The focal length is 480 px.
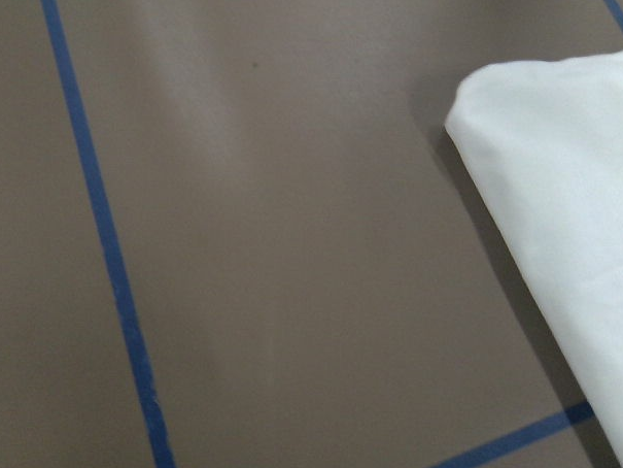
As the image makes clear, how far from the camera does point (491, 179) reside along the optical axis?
1.028 feet

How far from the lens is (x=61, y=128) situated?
0.304m

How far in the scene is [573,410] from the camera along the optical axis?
28.2 cm

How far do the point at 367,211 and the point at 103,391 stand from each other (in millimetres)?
186

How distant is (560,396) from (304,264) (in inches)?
6.72

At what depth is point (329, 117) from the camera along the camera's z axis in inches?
12.67

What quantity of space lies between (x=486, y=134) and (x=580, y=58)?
10.4 centimetres

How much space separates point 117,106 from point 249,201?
0.354 feet

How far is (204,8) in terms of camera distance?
1.104 ft

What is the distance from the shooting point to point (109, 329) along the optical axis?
0.898ft

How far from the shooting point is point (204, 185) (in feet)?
0.990

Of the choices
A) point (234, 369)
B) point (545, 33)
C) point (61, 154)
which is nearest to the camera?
point (234, 369)

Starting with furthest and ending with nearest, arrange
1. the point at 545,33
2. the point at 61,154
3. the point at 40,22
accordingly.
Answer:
1. the point at 545,33
2. the point at 40,22
3. the point at 61,154

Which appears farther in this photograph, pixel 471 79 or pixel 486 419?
pixel 471 79

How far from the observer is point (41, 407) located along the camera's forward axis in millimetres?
260

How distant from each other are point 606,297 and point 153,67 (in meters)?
0.328

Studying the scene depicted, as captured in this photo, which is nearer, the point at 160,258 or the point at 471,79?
the point at 160,258

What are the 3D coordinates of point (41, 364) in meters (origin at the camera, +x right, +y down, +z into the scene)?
(-0.151, 0.073, 0.266)

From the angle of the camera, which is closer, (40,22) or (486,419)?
(486,419)

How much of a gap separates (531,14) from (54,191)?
1.173 feet

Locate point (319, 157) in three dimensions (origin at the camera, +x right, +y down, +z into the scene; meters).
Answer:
(0.005, -0.050, 0.314)

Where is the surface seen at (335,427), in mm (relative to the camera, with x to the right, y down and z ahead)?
(13, 109, 270)

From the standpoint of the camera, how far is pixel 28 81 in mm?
311
